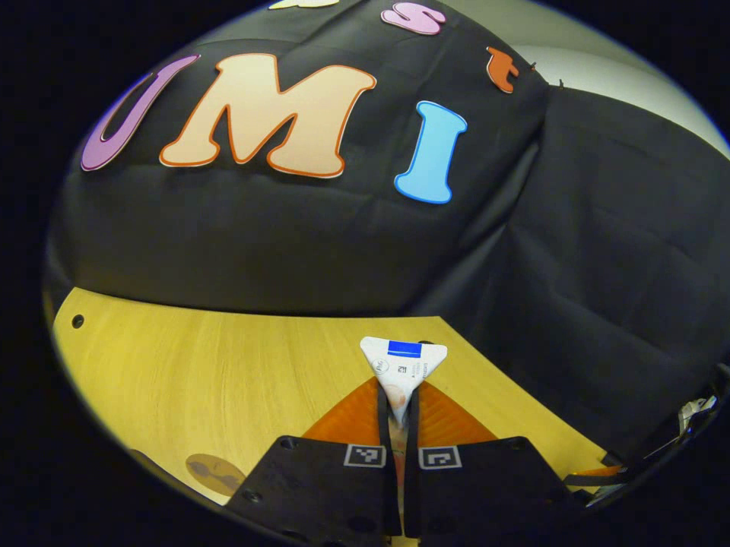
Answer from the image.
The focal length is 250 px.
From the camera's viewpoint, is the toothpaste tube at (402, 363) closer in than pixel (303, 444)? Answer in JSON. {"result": false}
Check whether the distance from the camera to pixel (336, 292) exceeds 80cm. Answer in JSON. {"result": false}
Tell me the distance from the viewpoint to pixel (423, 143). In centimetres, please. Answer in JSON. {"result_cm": 43.0}
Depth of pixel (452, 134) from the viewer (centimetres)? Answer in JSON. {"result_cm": 43.5}
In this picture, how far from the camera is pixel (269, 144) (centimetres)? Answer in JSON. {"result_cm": 33.7}
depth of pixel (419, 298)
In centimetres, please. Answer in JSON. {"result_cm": 65.2}
